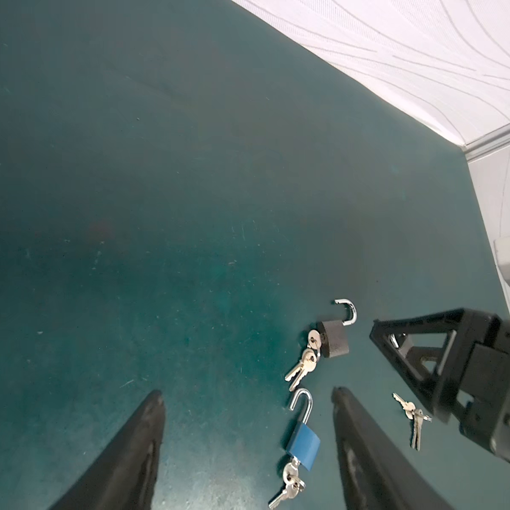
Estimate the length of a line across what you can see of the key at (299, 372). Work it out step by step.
Real size ≈ 3.9 cm
Edges: (289, 387), (314, 352)
Size in pixels = √((314 - 289)² + (387 - 352)²) = 43 px
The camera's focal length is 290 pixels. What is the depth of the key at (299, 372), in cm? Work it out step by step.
Depth = focal length × real size / size in pixels = 290 × 3.9 / 43 = 26.3 cm
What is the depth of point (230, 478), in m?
0.21
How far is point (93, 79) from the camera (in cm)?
23.0
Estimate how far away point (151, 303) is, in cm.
21.0
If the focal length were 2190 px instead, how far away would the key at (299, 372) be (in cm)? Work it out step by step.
Depth = focal length × real size / size in pixels = 2190 × 3.9 / 43 = 198.6 cm
